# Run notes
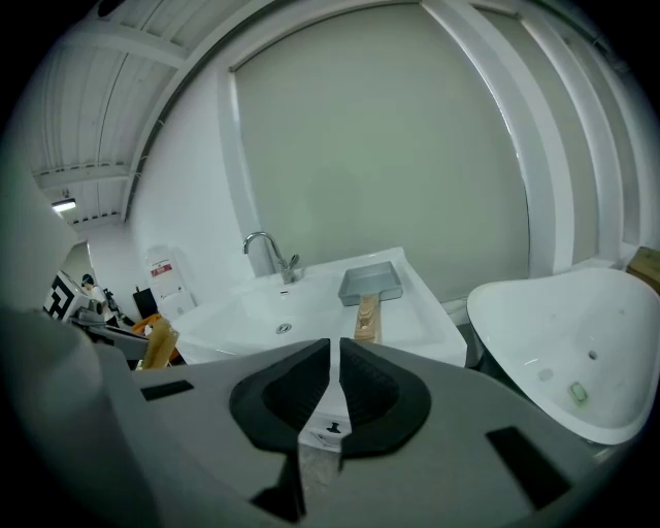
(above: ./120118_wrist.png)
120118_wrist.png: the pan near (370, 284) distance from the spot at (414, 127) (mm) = 794
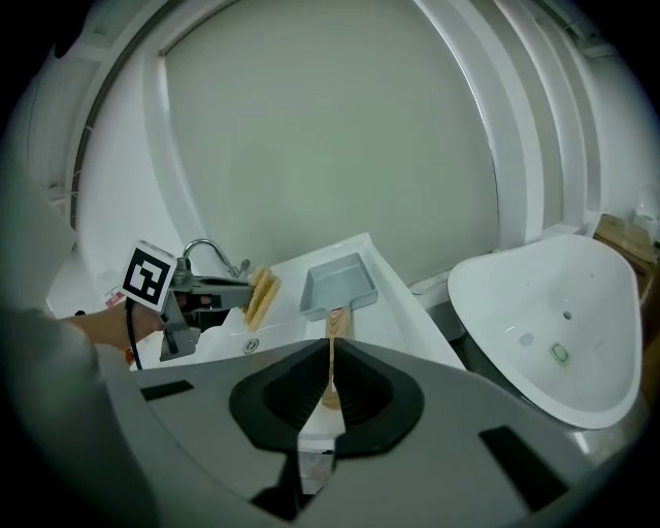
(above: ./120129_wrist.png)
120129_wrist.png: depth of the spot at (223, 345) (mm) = 527
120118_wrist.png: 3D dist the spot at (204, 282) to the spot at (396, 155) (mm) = 1561
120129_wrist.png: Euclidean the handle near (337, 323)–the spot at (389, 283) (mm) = 146
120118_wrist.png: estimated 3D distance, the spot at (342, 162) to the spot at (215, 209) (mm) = 807
